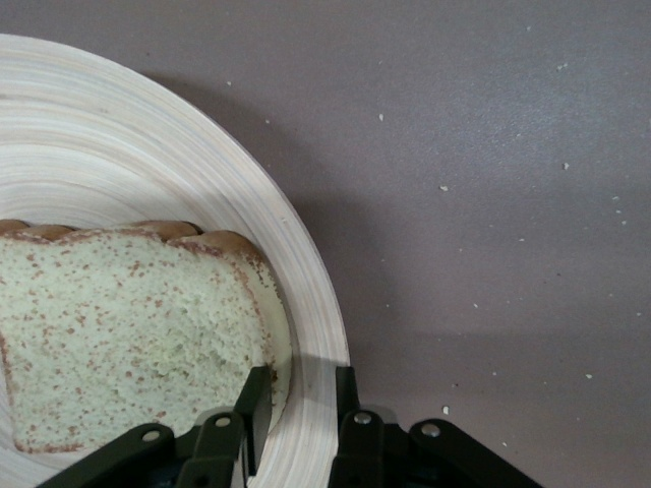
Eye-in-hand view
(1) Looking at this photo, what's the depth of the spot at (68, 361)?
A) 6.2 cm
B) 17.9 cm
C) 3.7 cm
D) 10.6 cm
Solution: B
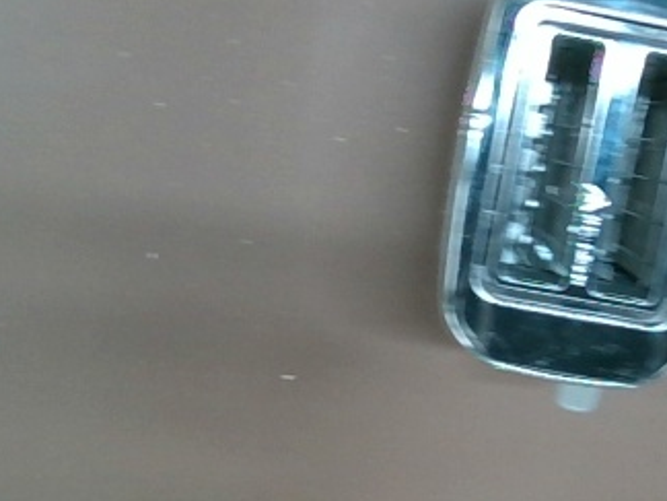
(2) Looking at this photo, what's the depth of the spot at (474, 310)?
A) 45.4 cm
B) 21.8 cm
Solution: A
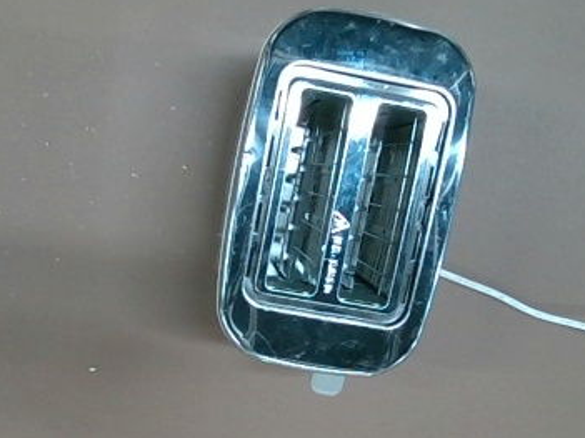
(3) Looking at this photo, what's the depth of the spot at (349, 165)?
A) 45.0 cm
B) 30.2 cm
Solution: A
